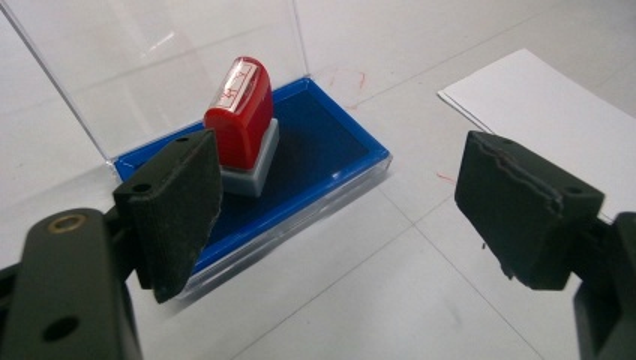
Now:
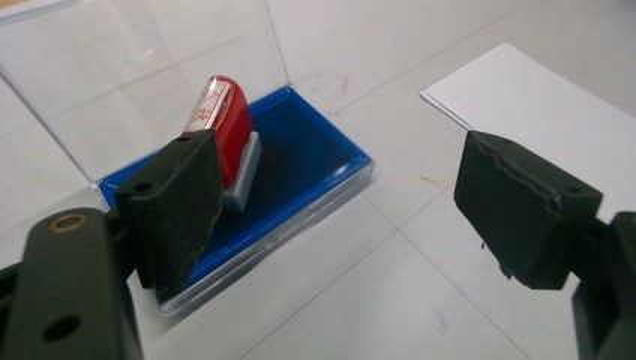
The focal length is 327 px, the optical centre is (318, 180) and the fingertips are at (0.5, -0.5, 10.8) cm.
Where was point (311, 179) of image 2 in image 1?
[327, 169]
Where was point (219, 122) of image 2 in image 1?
[245, 102]
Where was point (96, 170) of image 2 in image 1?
[112, 148]
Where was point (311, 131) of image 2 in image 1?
[329, 122]
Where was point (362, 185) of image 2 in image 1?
[378, 178]
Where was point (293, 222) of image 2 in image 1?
[308, 212]
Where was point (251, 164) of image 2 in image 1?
[269, 150]
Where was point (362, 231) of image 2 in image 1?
[377, 225]
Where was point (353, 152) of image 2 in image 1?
[371, 145]
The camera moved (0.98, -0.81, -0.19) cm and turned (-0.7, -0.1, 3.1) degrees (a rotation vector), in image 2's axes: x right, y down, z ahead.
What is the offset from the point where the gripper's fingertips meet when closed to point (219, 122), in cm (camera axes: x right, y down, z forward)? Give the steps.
In image 1: (245, 102)
Lens distortion: small
Corrected for the turn = (245, 102) rotated by (0.7, 0.1, -3.1) degrees = (241, 102)
Parallax in x = 241 - 219 = 22 px
Pixels from centre = 241 - 318 = -77 px
Depth = (focal length × move right - pixels from centre × move ahead) / parallax = (327 × 0.98 - (-77) × (-0.19)) / 22 = (320.46 - 14.63) / 22 = 305.83 / 22 = 13.9 cm
Right of the camera = (x - centre x) × depth / focal length = (219 - 318) × 13.9 / 327 = -4.2 cm
Down from the camera = (y - centre y) × depth / focal length = (122 - 180) × 13.9 / 327 = -2.5 cm
From the fingertips = (right, down, depth) - fingertips = (-4.2, -2.5, 13.9) - (0.5, -0.5, 10.8) = (-4.7, -2.0, 3.1) cm
Would closing now pinch that exact spot? no
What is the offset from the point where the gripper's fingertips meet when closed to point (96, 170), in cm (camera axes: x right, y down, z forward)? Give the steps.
In image 1: (112, 148)
Lens distortion: small
Corrected for the turn = (112, 148) rotated by (0.7, 0.1, -3.1) degrees = (111, 155)
Parallax in x = 111 - 96 = 15 px
Pixels from centre = 111 - 318 = -207 px
Depth = (focal length × move right - pixels from centre × move ahead) / parallax = (327 × 0.98 - (-207) × (-0.19)) / 15 = (320.46 - 39.33) / 15 = 281.13 / 15 = 18.7 cm
Right of the camera = (x - centre x) × depth / focal length = (96 - 318) × 18.7 / 327 = -12.7 cm
Down from the camera = (y - centre y) × depth / focal length = (170 - 180) × 18.7 / 327 = -0.6 cm
From the fingertips = (right, down, depth) - fingertips = (-12.7, -0.6, 18.7) - (0.5, -0.5, 10.8) = (-13.2, -0.1, 7.9) cm
Would closing now pinch that exact spot? no
